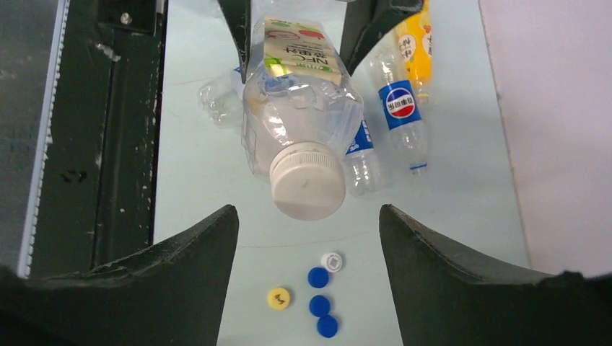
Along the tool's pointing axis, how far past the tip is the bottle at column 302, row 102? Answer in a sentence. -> The approach depth from the fingertips to the bottle at column 302, row 102 is about 6.2 cm.
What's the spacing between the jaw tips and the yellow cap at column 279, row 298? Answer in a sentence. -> Measured at the fingertips, my distance to the yellow cap at column 279, row 298 is 32.7 cm.
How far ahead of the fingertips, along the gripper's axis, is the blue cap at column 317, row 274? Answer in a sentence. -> The approach depth from the fingertips to the blue cap at column 317, row 274 is about 9.7 cm.
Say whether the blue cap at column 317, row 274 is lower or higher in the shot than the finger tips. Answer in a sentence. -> The blue cap at column 317, row 274 is lower in the shot.
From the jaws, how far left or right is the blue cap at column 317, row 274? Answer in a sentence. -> The off-center distance of the blue cap at column 317, row 274 from the gripper centerline is 1.5 cm to the right.
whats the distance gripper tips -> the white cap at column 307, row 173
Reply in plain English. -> Straight-line range from the fingertips to the white cap at column 307, row 173: 1.8 cm.
